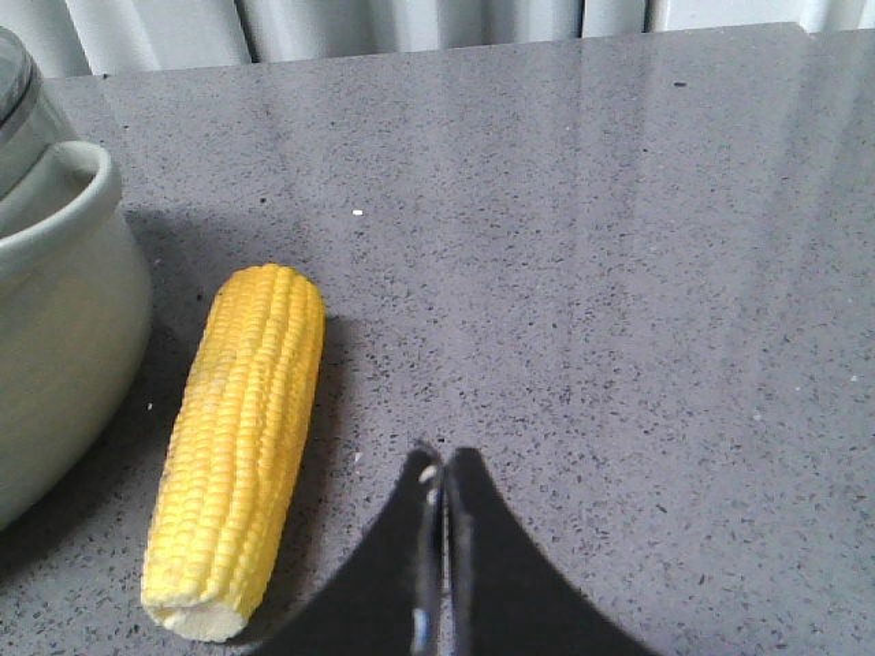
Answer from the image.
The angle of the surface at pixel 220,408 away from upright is 85°.
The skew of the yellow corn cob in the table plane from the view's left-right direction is 89°.
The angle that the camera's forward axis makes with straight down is 47°.
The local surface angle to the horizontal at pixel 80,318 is 89°.
